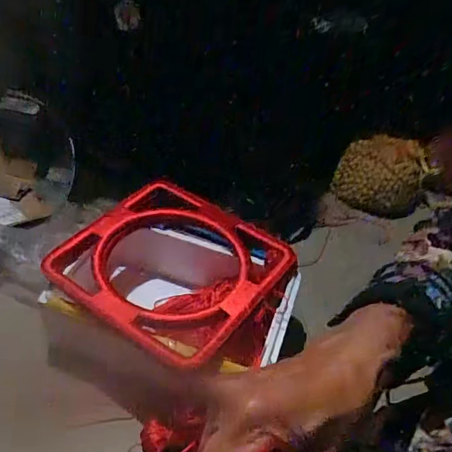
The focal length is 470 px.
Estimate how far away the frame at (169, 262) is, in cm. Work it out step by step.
Edge pixels: (49, 252), (276, 360)
Actual size ≈ 43.5 cm
Size in the image = sqrt((276 - 49)^2 + (360 - 252)^2) = 251 px
Depth = focal length * actual size / size in the image = 470 * 43.5 / 251 = 81.5 cm
